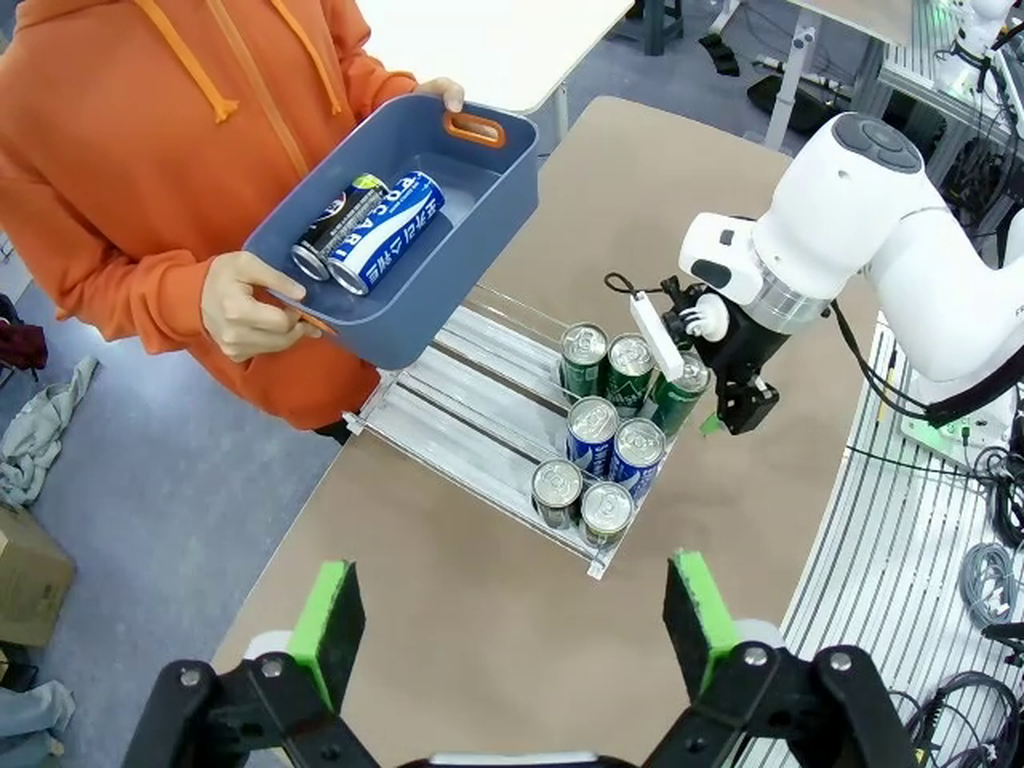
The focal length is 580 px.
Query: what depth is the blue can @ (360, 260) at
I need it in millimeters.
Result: 523 millimeters
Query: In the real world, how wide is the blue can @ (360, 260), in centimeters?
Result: 5.2 centimeters
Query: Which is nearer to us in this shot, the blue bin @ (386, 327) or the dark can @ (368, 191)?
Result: The blue bin
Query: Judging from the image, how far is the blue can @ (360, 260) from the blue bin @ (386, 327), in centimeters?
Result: 9.7 centimeters
